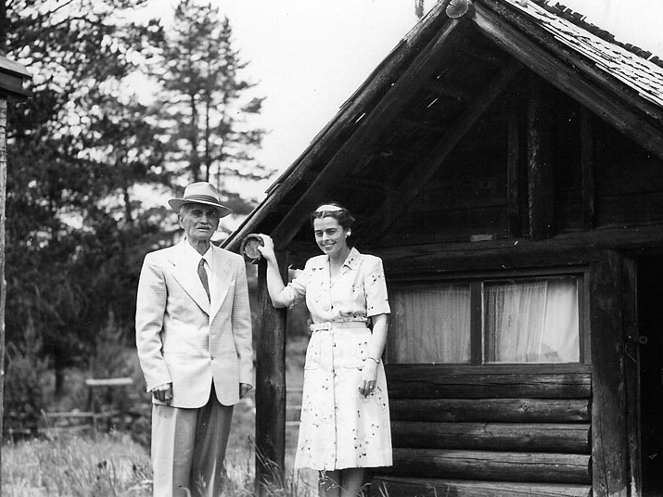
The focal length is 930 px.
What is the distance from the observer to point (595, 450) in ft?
22.4

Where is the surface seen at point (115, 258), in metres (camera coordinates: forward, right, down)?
(19.75, -4.59, 0.21)

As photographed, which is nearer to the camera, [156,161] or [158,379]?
[158,379]

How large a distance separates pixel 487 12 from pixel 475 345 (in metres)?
2.74

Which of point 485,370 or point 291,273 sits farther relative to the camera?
point 291,273

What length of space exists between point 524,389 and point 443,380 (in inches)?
26.7

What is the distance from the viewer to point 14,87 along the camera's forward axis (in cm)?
874

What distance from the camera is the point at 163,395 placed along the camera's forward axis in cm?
576

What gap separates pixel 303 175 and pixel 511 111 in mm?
1654

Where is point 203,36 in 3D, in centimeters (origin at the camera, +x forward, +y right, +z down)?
(2641, -363, -601)

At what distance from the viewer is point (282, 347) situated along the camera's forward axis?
7.08 meters

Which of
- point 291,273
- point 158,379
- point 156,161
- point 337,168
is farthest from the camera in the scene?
point 156,161

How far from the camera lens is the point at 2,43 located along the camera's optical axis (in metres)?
18.3

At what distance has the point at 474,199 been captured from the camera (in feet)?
25.0

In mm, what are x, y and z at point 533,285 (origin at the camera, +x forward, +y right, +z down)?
(7331, 1582, 287)

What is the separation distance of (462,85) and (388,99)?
897mm

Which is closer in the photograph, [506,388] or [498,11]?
[498,11]

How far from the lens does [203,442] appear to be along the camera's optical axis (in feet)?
19.6

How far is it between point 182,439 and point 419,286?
8.96 ft

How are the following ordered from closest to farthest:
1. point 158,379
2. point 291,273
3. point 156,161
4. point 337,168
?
point 158,379 → point 337,168 → point 291,273 → point 156,161

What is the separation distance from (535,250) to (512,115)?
105cm

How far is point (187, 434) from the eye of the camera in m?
5.86

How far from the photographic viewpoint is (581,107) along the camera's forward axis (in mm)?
7000
